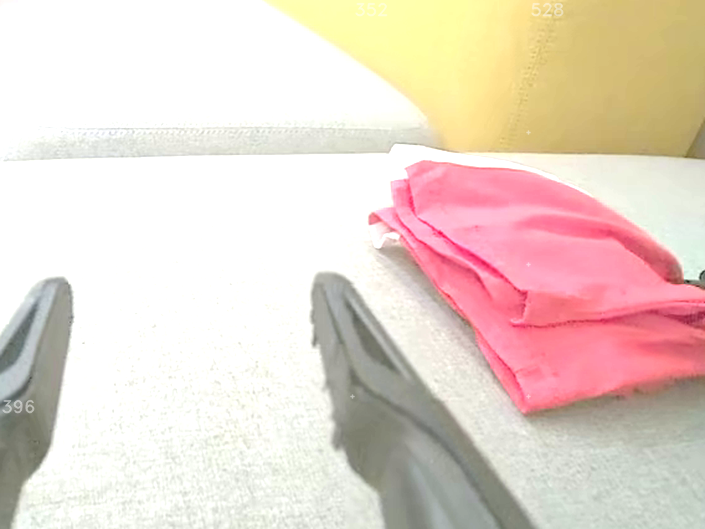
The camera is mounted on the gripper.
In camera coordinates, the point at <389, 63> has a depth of 39.0 inches.
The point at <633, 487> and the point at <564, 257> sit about 4.1 inches from each other.
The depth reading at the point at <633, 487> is 11.4 inches.
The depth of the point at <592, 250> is 13.5 inches.
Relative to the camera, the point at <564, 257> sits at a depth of 13.0 inches.
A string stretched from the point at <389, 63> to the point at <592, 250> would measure 28.4 inches.
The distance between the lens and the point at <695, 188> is 24.8 inches.
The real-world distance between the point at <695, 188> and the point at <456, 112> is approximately 12.3 inches.
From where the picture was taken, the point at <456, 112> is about 33.7 inches away.
